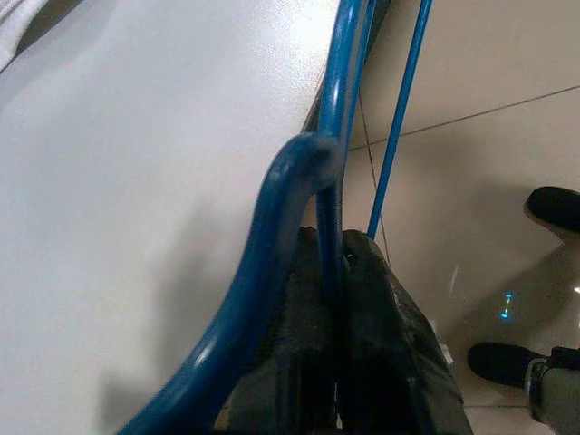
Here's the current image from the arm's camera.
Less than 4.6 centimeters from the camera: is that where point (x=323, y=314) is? No.
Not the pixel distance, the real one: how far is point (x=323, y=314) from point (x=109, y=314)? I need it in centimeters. approx 9.8 centimeters
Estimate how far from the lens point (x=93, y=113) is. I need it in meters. Estimated at 0.152 meters.
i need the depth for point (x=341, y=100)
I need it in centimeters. Depth: 6.1 centimeters.
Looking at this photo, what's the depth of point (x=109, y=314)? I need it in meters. It's roughly 0.131 meters from the lens.
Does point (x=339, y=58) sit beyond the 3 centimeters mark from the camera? Yes.
